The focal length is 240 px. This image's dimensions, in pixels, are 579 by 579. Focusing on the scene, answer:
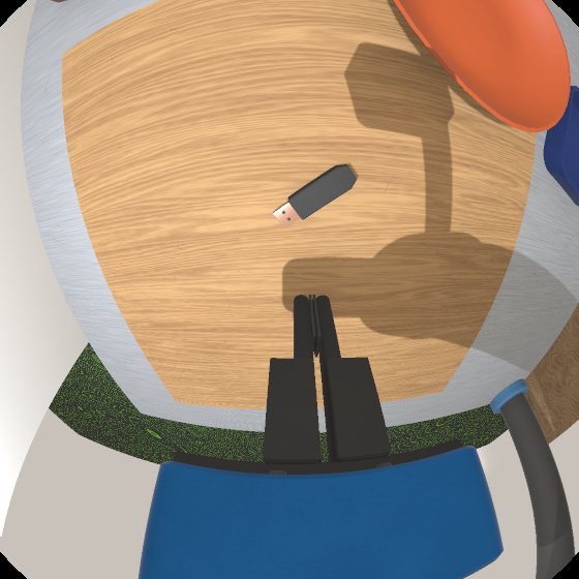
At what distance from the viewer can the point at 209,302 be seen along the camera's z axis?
0.184 meters

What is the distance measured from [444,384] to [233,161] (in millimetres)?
338

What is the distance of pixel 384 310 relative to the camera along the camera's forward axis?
0.188m

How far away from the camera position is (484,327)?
0.679 ft

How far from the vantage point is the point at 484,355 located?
236mm

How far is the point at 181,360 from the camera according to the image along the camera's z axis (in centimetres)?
22.7

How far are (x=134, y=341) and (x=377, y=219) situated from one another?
0.254 meters

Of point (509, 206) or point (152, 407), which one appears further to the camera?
point (152, 407)

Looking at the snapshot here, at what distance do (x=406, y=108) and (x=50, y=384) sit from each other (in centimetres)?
68.1

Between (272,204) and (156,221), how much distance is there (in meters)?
0.081

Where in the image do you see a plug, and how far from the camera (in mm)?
(315, 194), 128 mm

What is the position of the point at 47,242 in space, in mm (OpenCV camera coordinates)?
(-238, -46, 151)

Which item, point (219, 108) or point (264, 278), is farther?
point (264, 278)

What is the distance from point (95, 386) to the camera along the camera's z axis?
1631 millimetres

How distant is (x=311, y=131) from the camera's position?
11.7cm

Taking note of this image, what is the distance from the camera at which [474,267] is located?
0.163m

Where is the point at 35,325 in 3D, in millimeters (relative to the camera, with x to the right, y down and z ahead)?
(-501, 70, 287)

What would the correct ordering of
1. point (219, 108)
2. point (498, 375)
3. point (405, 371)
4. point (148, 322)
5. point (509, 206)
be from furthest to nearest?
1. point (498, 375)
2. point (405, 371)
3. point (148, 322)
4. point (509, 206)
5. point (219, 108)
